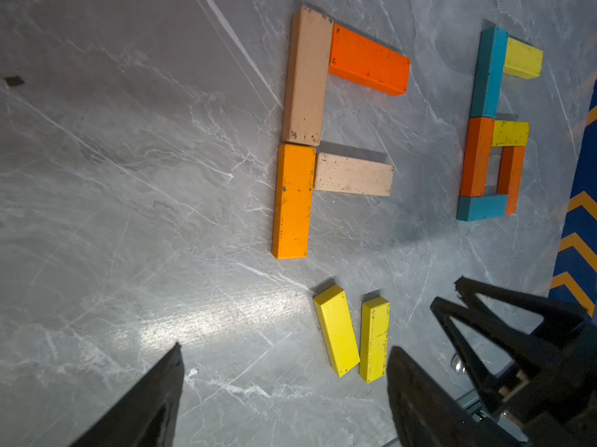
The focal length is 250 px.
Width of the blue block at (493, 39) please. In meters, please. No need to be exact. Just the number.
0.03
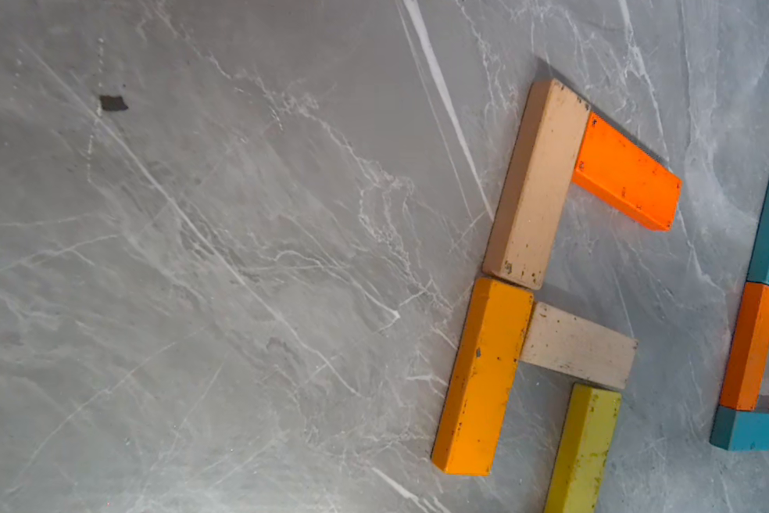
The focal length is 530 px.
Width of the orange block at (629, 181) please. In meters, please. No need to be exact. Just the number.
0.03
